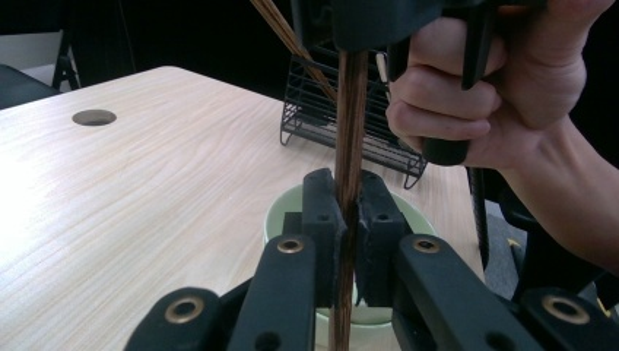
the brown wooden chopstick seen at column 351, row 125 distance from lens	8.2 cm
pixel column 562, row 187 z-depth	20.3 cm
nearer the camera, pixel column 523, row 161 or pixel column 156, row 48	pixel column 523, row 161
pixel column 413, row 217 range from camera	24.8 cm
